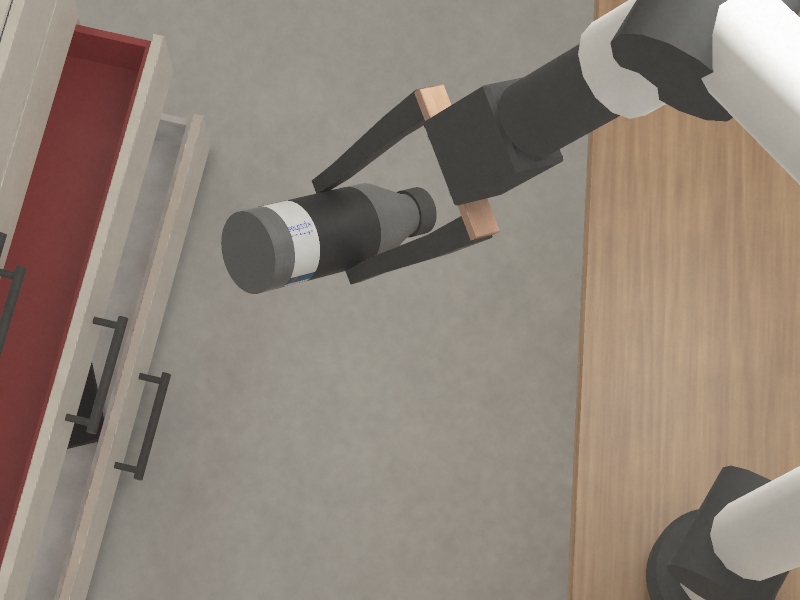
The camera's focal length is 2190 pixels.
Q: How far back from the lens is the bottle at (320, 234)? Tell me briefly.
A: Approximately 1.30 meters.
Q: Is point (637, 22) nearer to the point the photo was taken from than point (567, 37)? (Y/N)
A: Y
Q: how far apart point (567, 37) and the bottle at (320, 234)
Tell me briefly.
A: Roughly 1.48 meters in a straight line.
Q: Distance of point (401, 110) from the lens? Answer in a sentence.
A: The camera is 1.26 meters from point (401, 110).
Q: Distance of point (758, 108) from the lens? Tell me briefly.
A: Depth: 1.03 meters.
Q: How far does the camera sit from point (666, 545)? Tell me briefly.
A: Around 1.60 meters.
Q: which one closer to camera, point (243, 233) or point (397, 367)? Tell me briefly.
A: Point (243, 233).
